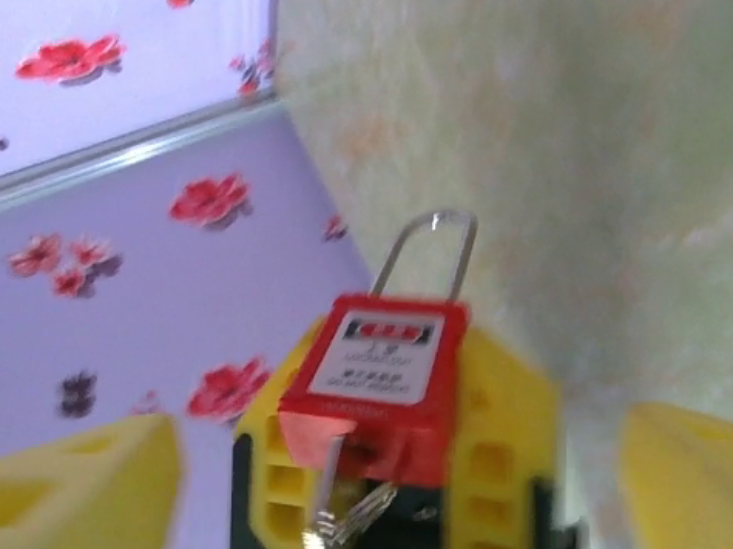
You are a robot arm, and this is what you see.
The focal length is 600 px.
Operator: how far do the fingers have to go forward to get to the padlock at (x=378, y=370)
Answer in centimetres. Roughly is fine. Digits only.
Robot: 4
